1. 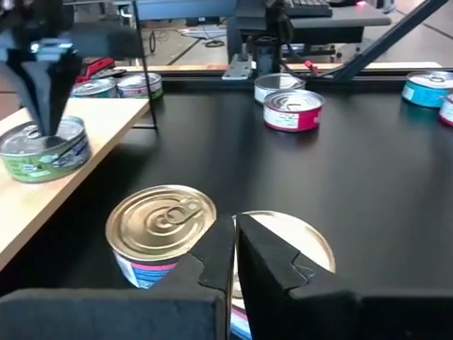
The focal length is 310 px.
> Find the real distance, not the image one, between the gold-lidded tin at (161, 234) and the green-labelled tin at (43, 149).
Roughly 15.1 cm
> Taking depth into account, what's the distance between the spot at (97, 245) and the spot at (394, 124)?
Roughly 42.7 cm
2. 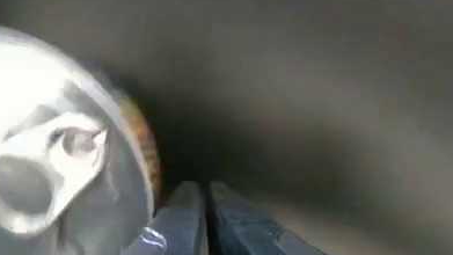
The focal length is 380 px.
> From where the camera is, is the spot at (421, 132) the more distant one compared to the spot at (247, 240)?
Yes
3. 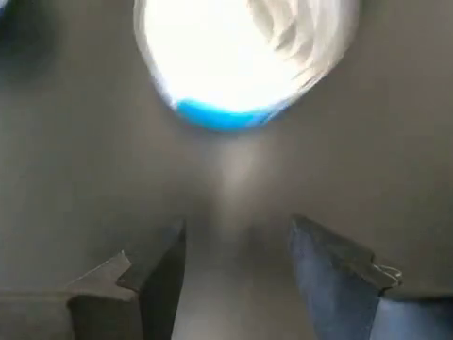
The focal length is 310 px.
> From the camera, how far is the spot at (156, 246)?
Roughly 7.7 cm
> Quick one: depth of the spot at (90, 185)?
Roughly 14.6 cm
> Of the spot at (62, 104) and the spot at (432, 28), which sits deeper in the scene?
The spot at (432, 28)
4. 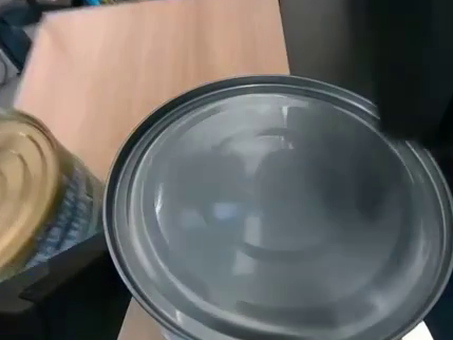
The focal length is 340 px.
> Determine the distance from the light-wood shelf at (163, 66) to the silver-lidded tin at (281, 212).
Roughly 19.7 cm
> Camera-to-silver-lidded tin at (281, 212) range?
Roughly 8.5 cm
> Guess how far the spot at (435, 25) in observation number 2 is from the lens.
Roughly 12.0 cm
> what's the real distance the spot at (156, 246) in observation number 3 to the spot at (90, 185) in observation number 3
Roughly 8.5 cm
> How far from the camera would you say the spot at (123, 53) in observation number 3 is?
Roughly 15.4 cm
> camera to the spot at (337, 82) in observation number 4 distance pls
Roughly 27.9 cm
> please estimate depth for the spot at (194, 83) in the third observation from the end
Roughly 11.2 cm
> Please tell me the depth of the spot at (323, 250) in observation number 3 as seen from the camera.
Roughly 7.9 cm
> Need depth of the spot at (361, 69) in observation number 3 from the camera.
Roughly 16.8 cm
